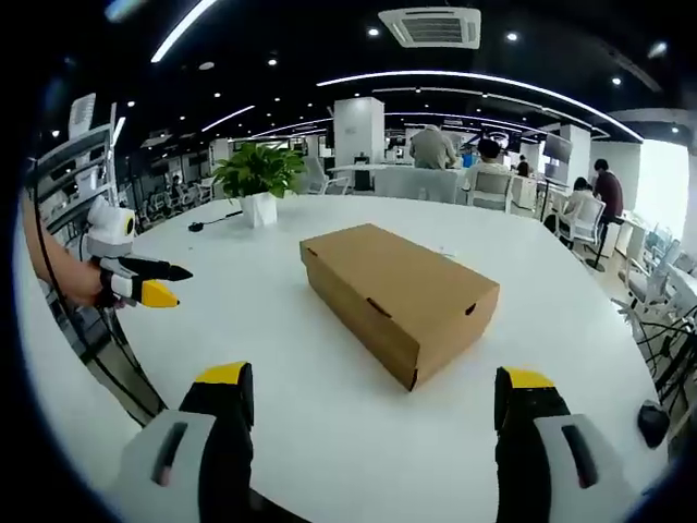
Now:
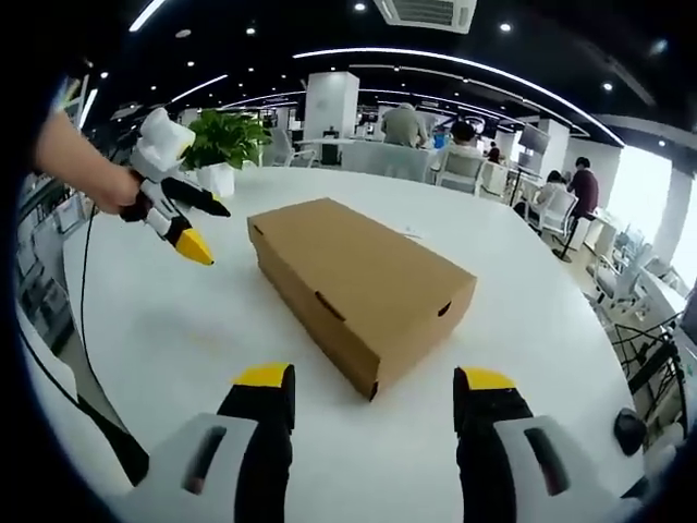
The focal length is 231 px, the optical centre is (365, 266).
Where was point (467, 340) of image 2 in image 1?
[496, 341]
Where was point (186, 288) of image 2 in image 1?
[242, 302]
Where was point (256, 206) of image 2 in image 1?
[300, 232]
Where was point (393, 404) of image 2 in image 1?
[430, 394]
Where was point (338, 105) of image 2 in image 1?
[365, 130]
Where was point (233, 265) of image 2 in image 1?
[287, 283]
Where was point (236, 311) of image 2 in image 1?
[292, 321]
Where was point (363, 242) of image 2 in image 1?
[402, 259]
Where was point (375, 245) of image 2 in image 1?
[413, 261]
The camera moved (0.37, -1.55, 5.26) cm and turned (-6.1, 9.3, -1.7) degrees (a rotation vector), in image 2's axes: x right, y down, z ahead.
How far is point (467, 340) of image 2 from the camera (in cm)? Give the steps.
In image 1: (496, 341)
Lens distortion: too large to triangulate
Depth ≈ 28.1 cm
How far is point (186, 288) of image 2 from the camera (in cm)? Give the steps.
In image 1: (242, 302)
Lens distortion: too large to triangulate
Depth ≈ 30.5 cm
